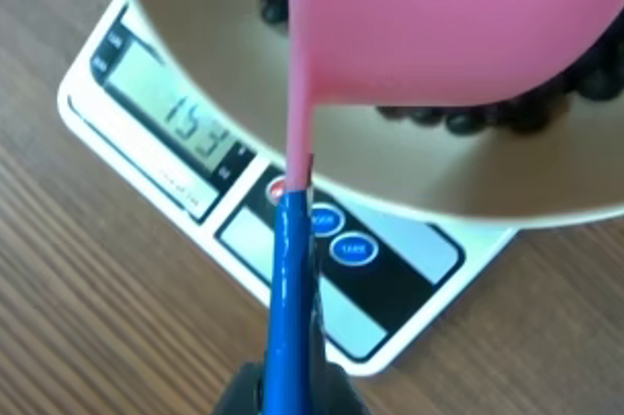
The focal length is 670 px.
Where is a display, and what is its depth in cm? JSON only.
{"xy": [140, 80], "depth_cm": 23.0}
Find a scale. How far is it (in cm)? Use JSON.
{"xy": [397, 264], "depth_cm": 21.4}
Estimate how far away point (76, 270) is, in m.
0.26
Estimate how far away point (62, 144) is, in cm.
26.0
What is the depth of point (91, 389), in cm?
26.6
